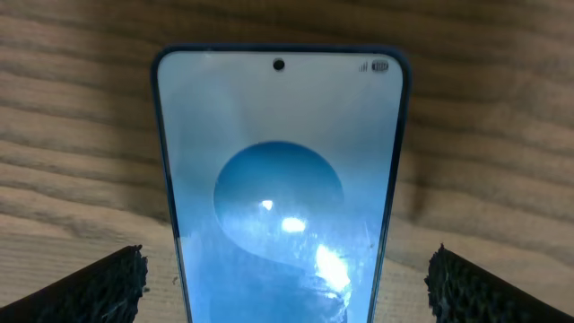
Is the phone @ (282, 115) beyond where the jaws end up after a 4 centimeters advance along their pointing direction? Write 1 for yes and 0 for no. 0
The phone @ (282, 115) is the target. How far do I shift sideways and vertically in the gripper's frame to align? left: 0.1 centimeters, then up: 4.5 centimeters
